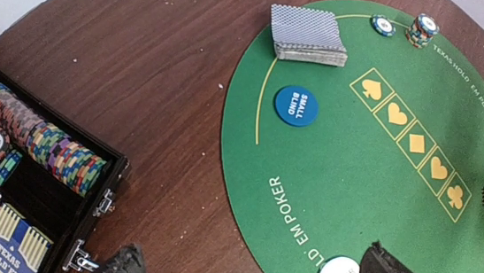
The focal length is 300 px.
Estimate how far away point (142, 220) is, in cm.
25.0
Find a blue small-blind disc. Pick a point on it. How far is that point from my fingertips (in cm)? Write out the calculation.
Where the fingertips would meet: pixel (252, 265), depth ≈ 9.3 cm
Blue small-blind disc: pixel (295, 103), depth ≈ 32.3 cm
Ahead = object depth - fingertip depth = 32.3 - 9.3 = 23.0 cm
Right of the fingertips ≈ 4.9 cm
Down from the fingertips ≈ -6.3 cm
Total distance = √(ahead² + right² + down²) = √(23.0² + 4.9² + (-6.3)²) = 24.3 cm
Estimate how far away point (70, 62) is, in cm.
30.5
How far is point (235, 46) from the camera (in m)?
0.351
